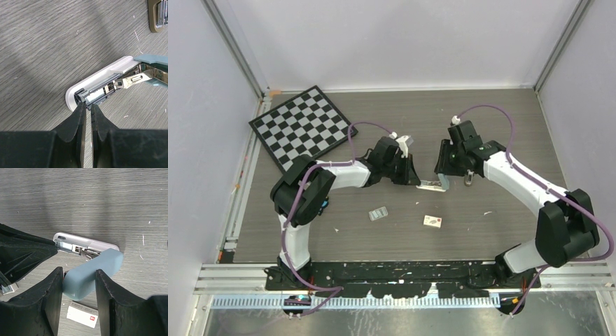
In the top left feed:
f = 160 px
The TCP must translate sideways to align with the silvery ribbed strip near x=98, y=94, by 0.4 inches to the right.
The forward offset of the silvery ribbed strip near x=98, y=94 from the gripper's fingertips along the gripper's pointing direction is 0.5 inches.
